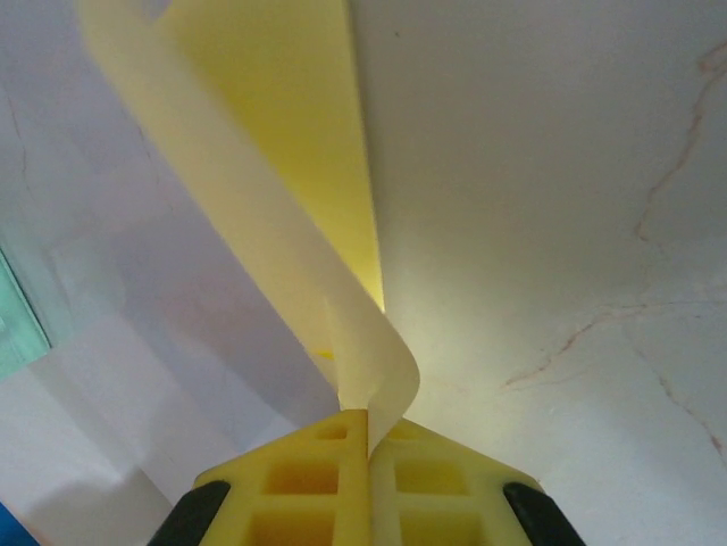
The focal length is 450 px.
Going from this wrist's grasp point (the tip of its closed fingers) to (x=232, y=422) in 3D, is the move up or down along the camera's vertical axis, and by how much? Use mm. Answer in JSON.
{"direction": "down", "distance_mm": 56}

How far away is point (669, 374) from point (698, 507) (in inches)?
1.54

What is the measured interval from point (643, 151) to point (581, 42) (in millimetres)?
20

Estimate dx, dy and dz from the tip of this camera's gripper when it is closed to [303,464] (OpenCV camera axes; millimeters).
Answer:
(-11, -3, -22)

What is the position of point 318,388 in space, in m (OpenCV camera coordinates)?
(-0.017, 0.047, 0.180)

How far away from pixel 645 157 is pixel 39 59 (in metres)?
0.211

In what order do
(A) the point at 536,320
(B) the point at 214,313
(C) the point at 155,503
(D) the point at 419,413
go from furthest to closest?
(C) the point at 155,503
(B) the point at 214,313
(D) the point at 419,413
(A) the point at 536,320

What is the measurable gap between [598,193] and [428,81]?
3.8 cm

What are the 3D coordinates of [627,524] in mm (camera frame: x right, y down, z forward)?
(71, 67, 118)

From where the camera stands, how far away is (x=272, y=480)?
68 mm

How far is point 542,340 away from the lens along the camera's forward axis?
0.341ft

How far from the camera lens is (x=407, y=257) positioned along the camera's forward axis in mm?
115

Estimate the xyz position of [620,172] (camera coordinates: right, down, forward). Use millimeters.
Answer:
(44, -17, 76)

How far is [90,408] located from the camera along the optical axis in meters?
0.583

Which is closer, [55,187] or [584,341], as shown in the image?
[584,341]

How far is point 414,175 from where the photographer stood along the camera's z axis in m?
0.101

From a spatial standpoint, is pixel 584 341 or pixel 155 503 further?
pixel 155 503

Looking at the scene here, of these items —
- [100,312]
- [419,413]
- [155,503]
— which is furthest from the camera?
[155,503]

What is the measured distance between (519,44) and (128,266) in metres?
0.221

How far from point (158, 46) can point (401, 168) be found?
0.084 meters

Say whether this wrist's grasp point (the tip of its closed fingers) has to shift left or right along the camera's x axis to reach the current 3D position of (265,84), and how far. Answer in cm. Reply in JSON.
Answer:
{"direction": "left", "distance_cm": 2.6}

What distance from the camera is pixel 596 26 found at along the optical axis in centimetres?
6.8

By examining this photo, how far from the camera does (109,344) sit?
34.4 centimetres

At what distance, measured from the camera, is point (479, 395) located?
0.413 feet

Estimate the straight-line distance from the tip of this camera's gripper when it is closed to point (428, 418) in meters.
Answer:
0.058

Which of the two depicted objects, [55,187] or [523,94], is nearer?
[523,94]

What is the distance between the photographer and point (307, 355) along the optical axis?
0.171 metres
